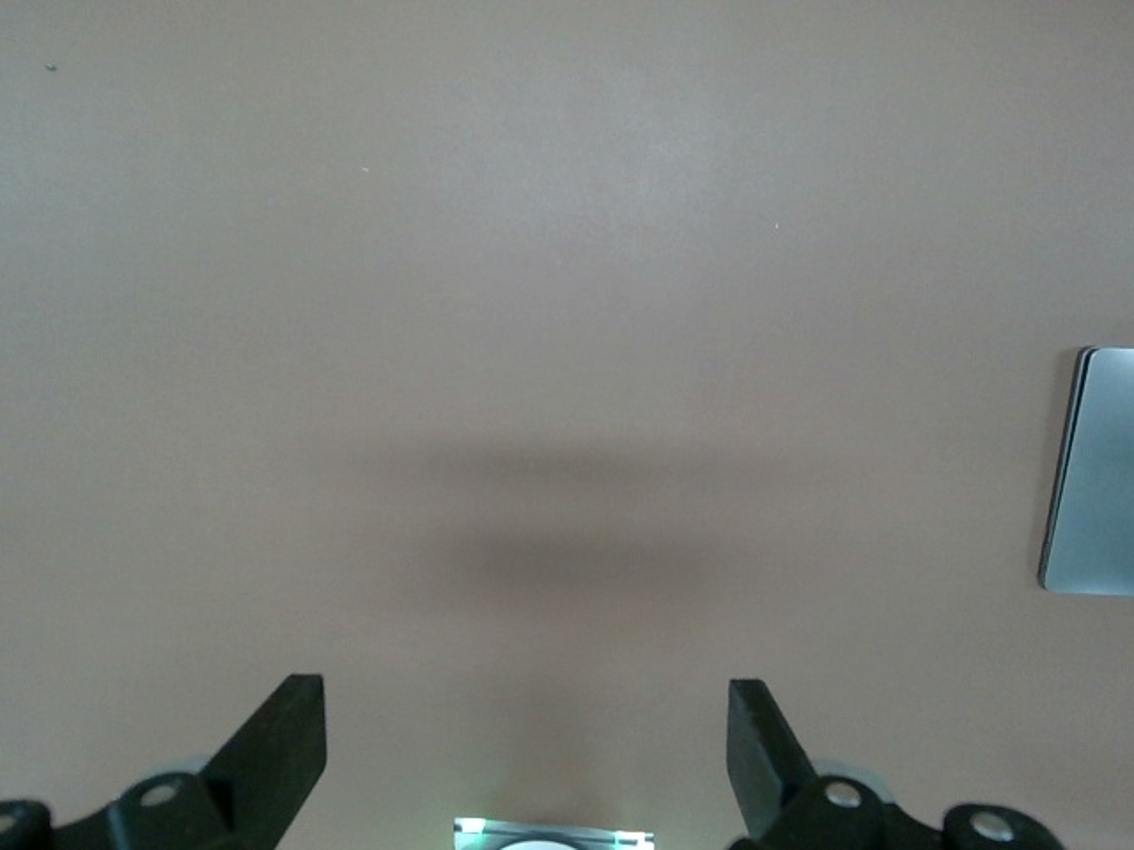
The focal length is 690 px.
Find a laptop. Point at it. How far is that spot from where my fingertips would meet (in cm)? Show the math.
Where the fingertips would meet: at (529, 692), depth ≈ 16.4 cm
Laptop: at (1090, 468), depth ≈ 56.0 cm
Ahead = object depth - fingertip depth = 56.0 - 16.4 = 39.6 cm
Right of the fingertips ≈ 43.7 cm
Down from the fingertips ≈ -3.3 cm
Straight-line distance = √(ahead² + right² + down²) = √(39.6² + 43.7² + (-3.3)²) = 59.1 cm
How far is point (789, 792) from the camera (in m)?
0.112
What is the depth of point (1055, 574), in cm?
58.0
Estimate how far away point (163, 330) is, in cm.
57.8
